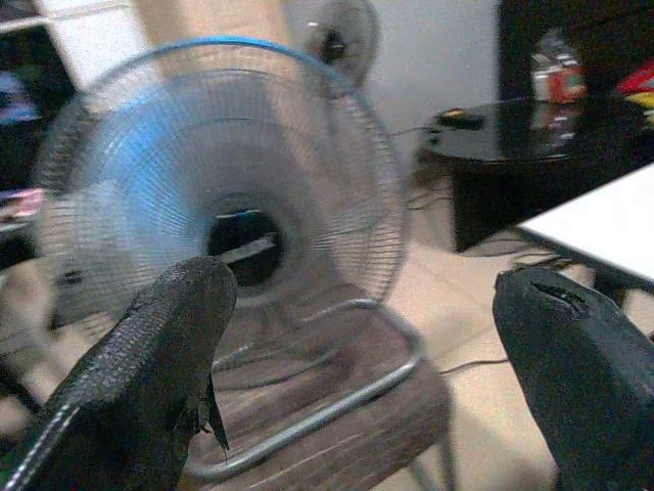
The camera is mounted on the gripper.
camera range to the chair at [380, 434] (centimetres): 54
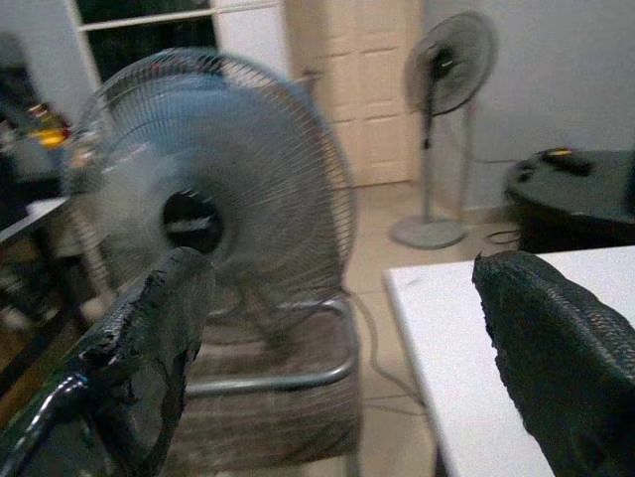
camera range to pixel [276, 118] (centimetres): 51
